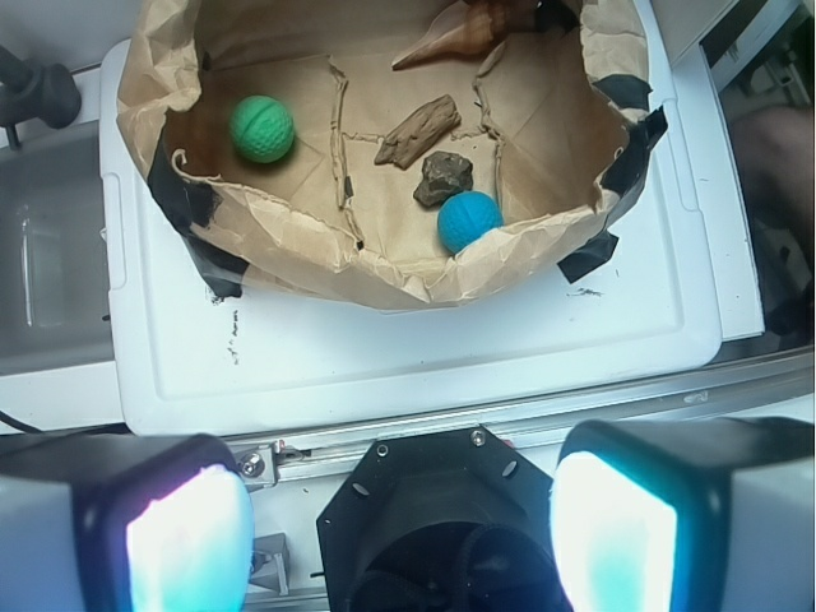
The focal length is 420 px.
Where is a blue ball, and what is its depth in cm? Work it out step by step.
Location: (467, 221)
Edges: (439, 235), (494, 200)
Span in the image = sqrt((494 - 439)^2 + (235 - 200)^2) = 65 px
Actual span: about 3.9 cm
Distance from the camera = focal length * actual span / span in the image = 420 * 3.9 / 65 = 25.2 cm
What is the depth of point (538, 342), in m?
0.28
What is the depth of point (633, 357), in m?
0.28
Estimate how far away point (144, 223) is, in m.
0.29
